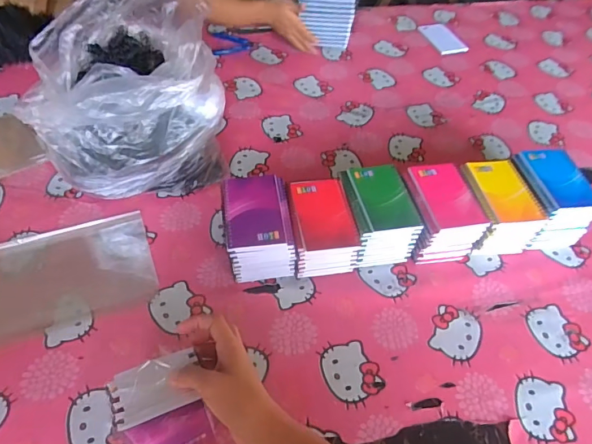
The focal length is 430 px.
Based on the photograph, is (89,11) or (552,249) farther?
(552,249)

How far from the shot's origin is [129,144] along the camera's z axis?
669 millimetres

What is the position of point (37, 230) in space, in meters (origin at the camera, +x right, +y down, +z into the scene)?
(-0.421, 0.013, 0.707)

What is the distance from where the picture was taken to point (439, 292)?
675mm

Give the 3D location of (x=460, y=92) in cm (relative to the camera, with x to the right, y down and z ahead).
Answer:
(39.2, -30.9, 103.3)

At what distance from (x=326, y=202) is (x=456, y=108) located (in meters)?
0.512

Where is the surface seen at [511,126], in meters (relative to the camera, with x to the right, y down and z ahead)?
(0.476, -0.211, 0.958)

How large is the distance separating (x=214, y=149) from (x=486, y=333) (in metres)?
0.543

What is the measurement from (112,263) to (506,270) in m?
0.626

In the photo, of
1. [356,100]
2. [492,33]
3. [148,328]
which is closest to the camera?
[148,328]

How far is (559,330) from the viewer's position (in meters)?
0.647

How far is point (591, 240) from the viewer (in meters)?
0.738

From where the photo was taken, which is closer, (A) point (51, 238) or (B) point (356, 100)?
(A) point (51, 238)

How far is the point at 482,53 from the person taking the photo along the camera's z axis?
3.819ft

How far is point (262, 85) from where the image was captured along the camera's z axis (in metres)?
1.002

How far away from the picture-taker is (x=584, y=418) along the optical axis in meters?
0.571

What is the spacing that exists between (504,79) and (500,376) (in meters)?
0.787

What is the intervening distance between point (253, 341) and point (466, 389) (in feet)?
0.973

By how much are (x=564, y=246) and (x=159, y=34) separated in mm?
759

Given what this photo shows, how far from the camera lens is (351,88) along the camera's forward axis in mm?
1015

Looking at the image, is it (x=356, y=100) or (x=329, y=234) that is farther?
(x=356, y=100)

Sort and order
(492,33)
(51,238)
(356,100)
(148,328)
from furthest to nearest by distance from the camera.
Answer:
(492,33)
(356,100)
(51,238)
(148,328)

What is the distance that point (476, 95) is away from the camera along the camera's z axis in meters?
1.030
